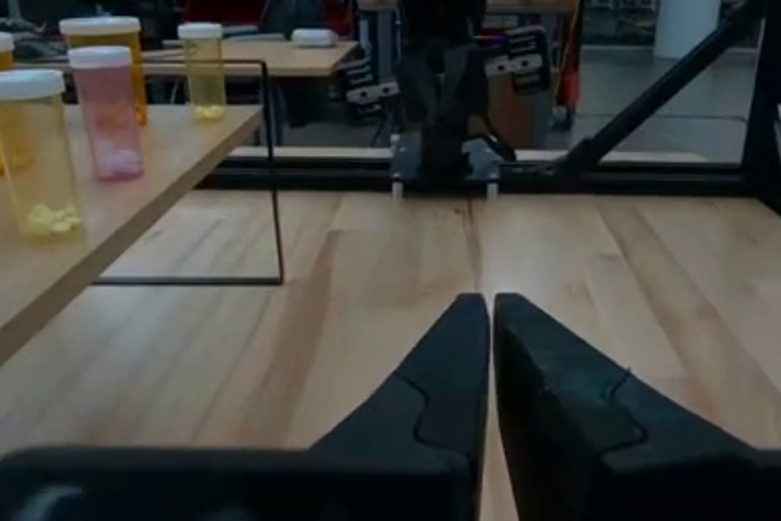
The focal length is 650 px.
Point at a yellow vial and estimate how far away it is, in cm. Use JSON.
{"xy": [19, 91], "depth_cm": 22.6}
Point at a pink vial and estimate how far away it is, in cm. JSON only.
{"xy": [103, 63], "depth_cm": 29.7}
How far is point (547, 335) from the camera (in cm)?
8.7
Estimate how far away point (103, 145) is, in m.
0.311
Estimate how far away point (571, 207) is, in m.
0.722
